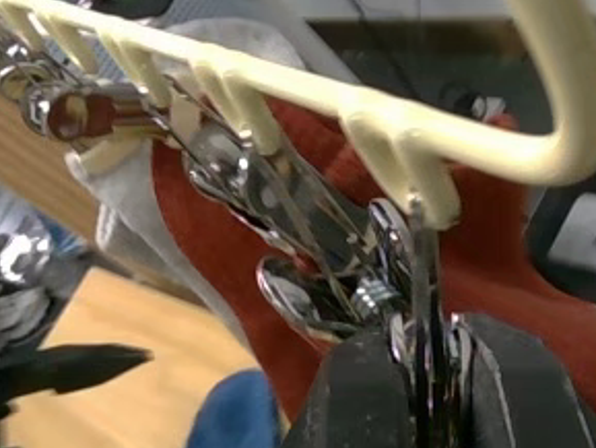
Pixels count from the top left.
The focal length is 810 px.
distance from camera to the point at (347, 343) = 0.09 m
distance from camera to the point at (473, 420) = 0.08 m
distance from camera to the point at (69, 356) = 0.37 m
